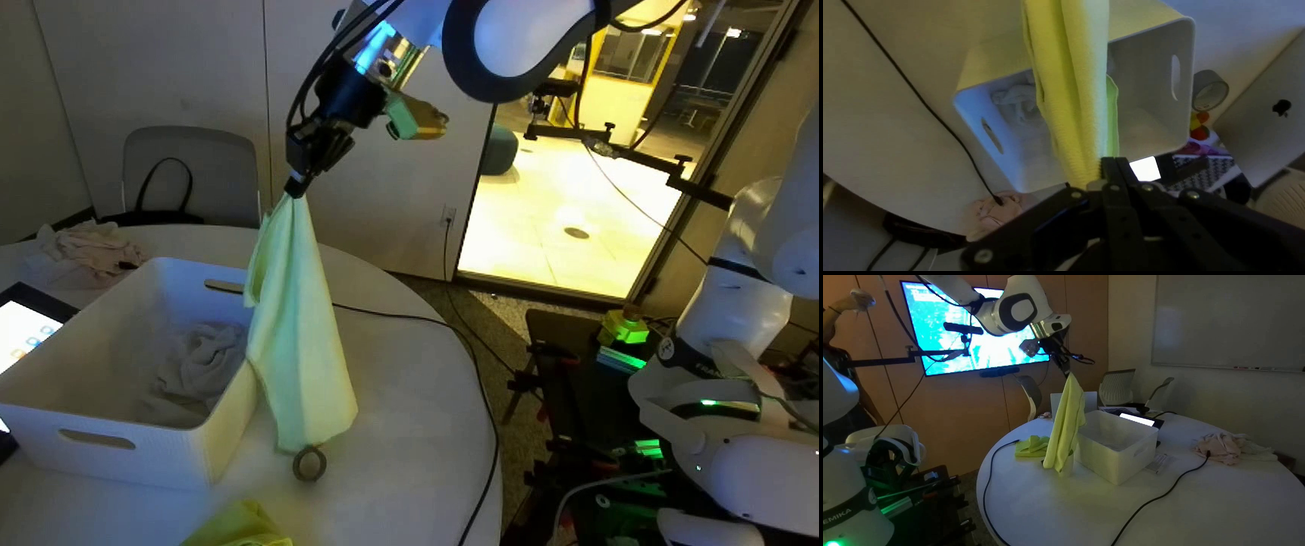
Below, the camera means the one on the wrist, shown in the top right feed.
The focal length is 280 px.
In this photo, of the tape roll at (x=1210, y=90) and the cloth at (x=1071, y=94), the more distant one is the tape roll.
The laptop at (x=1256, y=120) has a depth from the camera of 67.0 cm.
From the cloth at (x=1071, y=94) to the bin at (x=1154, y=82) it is 46.9 cm.
